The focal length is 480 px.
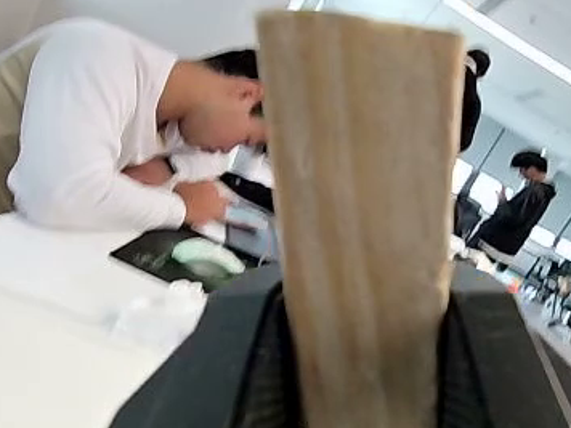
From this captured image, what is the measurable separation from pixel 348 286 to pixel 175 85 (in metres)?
1.015

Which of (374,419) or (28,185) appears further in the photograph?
(28,185)

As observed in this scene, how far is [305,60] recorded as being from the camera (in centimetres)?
6.4

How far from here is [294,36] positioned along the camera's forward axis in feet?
0.209

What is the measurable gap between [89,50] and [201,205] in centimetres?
31.0

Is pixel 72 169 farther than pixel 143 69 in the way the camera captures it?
No

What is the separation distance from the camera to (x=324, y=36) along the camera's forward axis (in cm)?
6.3

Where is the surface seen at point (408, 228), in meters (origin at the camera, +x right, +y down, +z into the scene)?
(0.018, 0.002, 0.068)

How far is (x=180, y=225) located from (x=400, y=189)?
34.47 inches

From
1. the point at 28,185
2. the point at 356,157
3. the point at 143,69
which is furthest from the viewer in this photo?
the point at 143,69

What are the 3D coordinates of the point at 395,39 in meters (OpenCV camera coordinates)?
(0.014, -0.023, 0.063)

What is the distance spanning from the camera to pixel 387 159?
0.216ft

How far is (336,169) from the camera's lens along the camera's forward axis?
0.219 ft

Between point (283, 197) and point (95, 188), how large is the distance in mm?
719

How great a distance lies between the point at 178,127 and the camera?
43.16 inches

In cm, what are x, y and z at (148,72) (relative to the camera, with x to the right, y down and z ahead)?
(-24.7, -25.9, 96.0)

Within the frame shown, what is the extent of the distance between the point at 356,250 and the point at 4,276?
1.923 ft

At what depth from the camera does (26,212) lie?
28.09 inches

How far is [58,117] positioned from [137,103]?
211 millimetres

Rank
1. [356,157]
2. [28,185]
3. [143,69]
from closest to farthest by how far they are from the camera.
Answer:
[356,157], [28,185], [143,69]

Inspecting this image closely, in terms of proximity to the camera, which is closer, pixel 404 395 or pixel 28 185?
pixel 404 395

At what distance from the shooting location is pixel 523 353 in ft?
0.196

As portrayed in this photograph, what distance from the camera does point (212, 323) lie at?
0.244 feet
